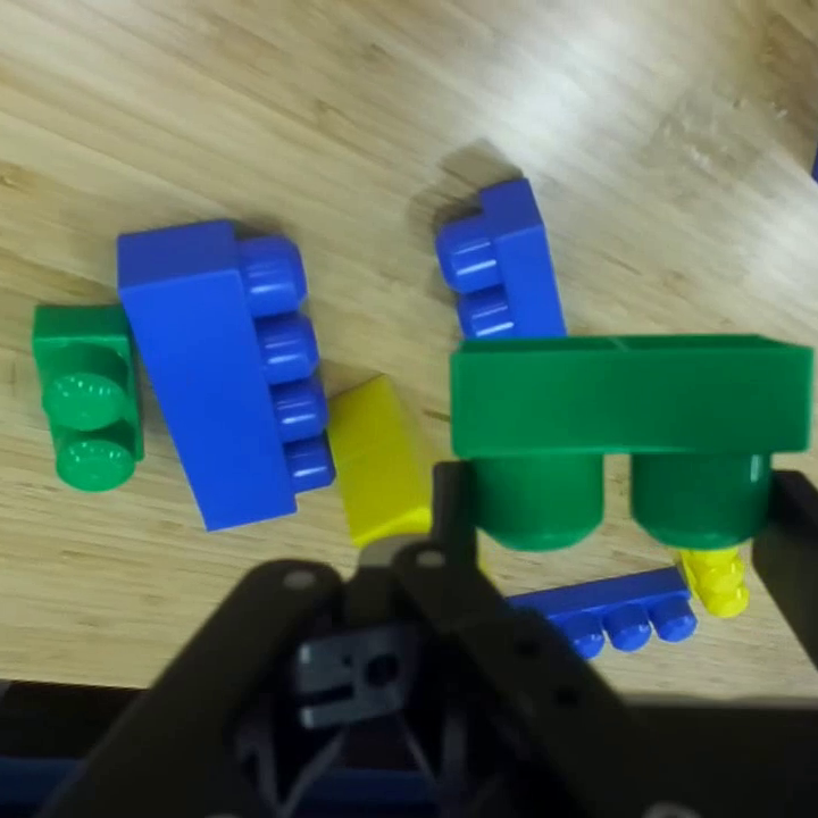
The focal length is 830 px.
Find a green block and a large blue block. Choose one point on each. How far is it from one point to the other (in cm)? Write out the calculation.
Green block: at (632, 397), depth ≈ 13.5 cm
Large blue block: at (206, 376), depth ≈ 28.8 cm
Offset across the image ≈ 11.9 cm
Depth offset = 28.8 − 13.5 = 15.3 cm
Straight-line distance = √(offset across the image² + depth offset²) = √(11.9² + 15.3²) = 19.4 cm
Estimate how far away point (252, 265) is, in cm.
27.2
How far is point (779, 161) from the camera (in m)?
0.33
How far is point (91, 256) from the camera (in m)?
0.28
